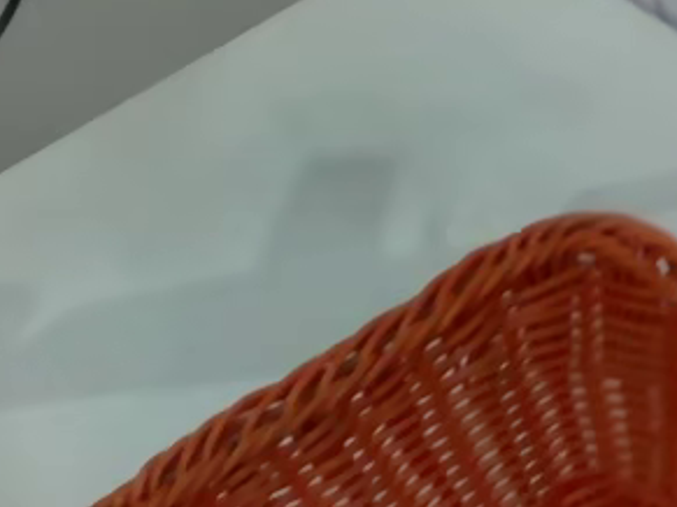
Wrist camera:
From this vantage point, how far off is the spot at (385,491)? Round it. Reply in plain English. The camera's distance to the spot at (385,491) comes out to 57 centimeters.
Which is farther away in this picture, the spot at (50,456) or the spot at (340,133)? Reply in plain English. Between the spot at (50,456) and the spot at (340,133), the one lying at greater depth is the spot at (340,133).
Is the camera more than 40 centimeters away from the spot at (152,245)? yes
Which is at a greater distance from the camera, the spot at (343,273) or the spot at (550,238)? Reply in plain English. Checking the spot at (343,273) against the spot at (550,238), the farther from the camera turns out to be the spot at (343,273).
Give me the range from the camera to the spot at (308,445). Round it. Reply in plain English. The camera sees the spot at (308,445) at a depth of 54 centimeters.
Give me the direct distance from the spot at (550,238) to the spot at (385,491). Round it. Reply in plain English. Measured in 3D, the distance from the spot at (550,238) to the spot at (385,491) is 12 centimeters.
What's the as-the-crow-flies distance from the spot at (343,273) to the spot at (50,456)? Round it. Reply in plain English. The distance of the spot at (343,273) from the spot at (50,456) is about 18 centimeters.
